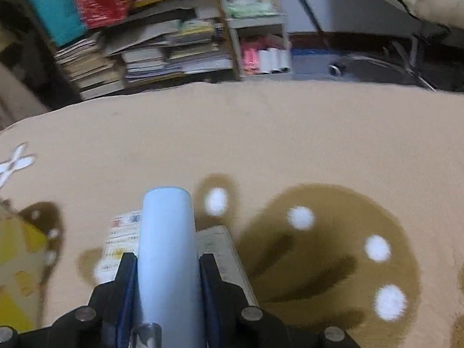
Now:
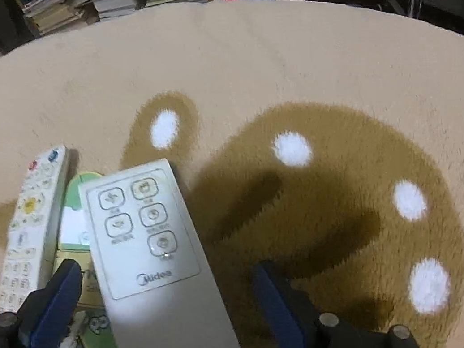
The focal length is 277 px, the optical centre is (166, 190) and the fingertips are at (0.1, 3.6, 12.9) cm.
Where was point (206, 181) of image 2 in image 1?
[245, 239]
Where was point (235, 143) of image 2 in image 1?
[264, 214]
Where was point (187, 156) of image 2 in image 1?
[232, 222]
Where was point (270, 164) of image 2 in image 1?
[286, 228]
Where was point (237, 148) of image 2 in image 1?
[265, 217]
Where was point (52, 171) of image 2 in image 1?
[138, 230]
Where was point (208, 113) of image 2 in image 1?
[244, 190]
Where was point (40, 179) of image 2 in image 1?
[126, 235]
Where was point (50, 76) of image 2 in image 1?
[113, 144]
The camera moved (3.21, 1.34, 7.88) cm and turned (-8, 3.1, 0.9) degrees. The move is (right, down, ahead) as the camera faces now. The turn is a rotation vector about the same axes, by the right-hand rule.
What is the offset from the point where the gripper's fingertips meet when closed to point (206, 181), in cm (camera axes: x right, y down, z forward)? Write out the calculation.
Match in image 1: (245, 239)
Lens distortion: too large to triangulate
Depth by eye: about 14.5 cm
Right of the camera = (x - centre x) * depth / focal length = (206 - 166) * 14.5 / 277 = 2.1 cm
Down from the camera = (y - centre y) * depth / focal length = (181 - 190) * 14.5 / 277 = -0.5 cm
From the fingertips = (right, down, depth) - fingertips = (2.1, -0.5, 14.5) - (0.1, 3.6, 12.9) = (2.0, -4.1, 1.6) cm
Between the fingers? no
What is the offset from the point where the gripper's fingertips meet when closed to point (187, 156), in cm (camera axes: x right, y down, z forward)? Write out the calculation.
Match in image 1: (232, 222)
Lens distortion: too large to triangulate
Depth by eye: about 15.5 cm
Right of the camera = (x - centre x) * depth / focal length = (187 - 166) * 15.5 / 277 = 1.2 cm
Down from the camera = (y - centre y) * depth / focal length = (156 - 190) * 15.5 / 277 = -1.9 cm
From the fingertips = (right, down, depth) - fingertips = (1.2, -1.9, 15.5) - (0.1, 3.6, 12.9) = (1.1, -5.5, 2.6) cm
Between the fingers? no
